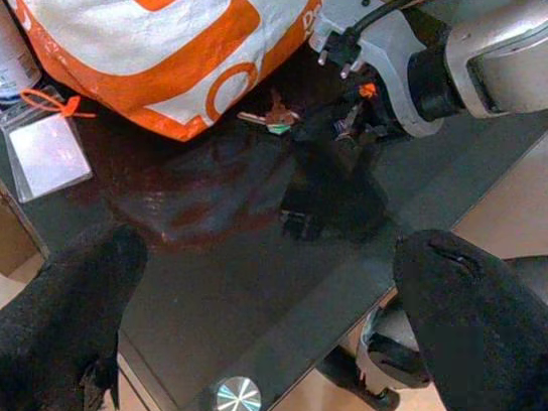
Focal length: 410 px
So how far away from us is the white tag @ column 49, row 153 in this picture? 35.3 cm
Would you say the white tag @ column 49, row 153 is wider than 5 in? no
